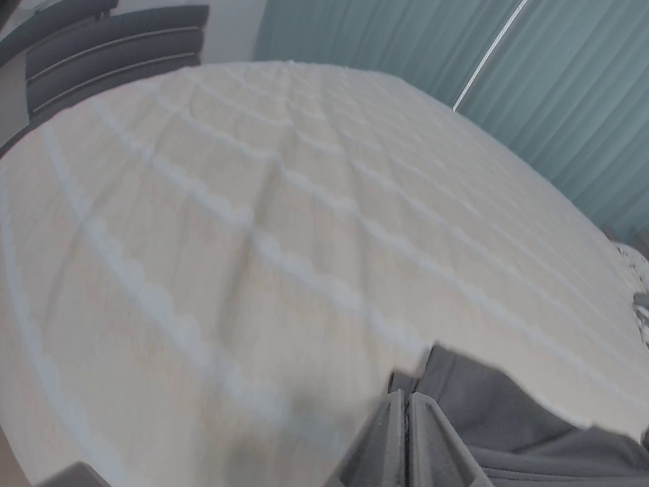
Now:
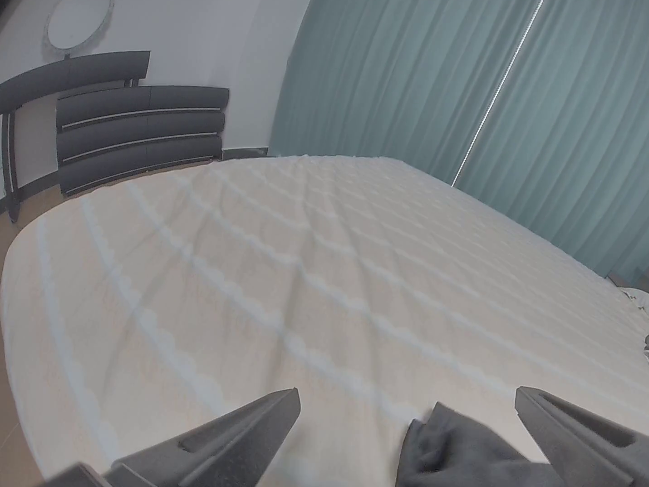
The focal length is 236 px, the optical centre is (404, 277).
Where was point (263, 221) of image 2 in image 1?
[238, 119]
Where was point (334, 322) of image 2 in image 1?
[316, 223]
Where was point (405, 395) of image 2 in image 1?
[400, 311]
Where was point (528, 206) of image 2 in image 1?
[530, 145]
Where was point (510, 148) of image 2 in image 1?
[520, 79]
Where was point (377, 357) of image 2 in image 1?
[367, 264]
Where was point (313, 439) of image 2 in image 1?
[286, 360]
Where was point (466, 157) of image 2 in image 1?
[471, 83]
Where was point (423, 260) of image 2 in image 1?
[421, 171]
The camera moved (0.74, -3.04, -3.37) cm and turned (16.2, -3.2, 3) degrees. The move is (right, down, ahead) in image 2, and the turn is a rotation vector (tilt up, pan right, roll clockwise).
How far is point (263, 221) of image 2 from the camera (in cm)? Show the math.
Match in image 1: (238, 119)
Lens distortion: too large to triangulate
Depth by eye ≈ 29.6 cm
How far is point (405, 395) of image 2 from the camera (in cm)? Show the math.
Match in image 1: (400, 311)
Lens distortion: too large to triangulate
Depth by eye ≈ 18.6 cm
